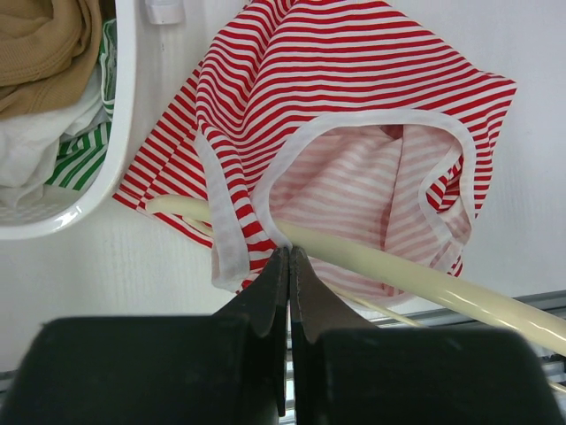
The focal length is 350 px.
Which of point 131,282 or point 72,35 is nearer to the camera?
point 72,35

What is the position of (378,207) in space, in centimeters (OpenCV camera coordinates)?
(7.1, -0.4, 27.2)

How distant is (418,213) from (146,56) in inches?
10.63

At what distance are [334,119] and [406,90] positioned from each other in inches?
2.68

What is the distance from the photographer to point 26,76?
0.236 metres

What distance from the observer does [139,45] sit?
0.231 meters

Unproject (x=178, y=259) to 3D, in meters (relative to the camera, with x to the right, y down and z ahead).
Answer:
(-0.100, 0.043, 0.315)

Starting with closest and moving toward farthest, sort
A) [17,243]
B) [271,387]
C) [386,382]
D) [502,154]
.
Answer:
[386,382]
[271,387]
[17,243]
[502,154]

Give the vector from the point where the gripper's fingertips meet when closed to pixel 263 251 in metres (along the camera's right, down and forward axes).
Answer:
(-0.012, -0.001, 0.015)

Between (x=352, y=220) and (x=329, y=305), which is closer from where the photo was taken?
(x=329, y=305)

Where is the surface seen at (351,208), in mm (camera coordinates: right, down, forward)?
(49, -3, 265)

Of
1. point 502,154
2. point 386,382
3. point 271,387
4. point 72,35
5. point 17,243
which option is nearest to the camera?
point 386,382

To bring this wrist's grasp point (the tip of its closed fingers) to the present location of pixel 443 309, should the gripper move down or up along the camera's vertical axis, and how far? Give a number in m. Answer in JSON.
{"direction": "down", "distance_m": 0.080}

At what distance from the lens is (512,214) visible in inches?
14.11

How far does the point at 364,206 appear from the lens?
26.8cm

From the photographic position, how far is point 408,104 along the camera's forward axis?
269 millimetres

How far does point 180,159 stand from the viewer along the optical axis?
29.7 cm

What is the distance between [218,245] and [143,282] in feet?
0.582

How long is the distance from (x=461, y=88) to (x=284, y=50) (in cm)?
14.3

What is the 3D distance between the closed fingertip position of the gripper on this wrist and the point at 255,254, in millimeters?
23

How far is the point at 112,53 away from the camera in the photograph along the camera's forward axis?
0.262 metres

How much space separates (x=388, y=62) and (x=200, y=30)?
16.9cm

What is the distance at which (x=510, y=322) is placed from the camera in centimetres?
12.4

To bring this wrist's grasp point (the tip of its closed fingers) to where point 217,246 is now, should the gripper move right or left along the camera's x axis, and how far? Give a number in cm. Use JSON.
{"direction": "left", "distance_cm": 3.5}

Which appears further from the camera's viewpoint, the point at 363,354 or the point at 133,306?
the point at 133,306

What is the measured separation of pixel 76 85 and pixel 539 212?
1.467 ft

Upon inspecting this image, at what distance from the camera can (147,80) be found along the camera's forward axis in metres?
0.305
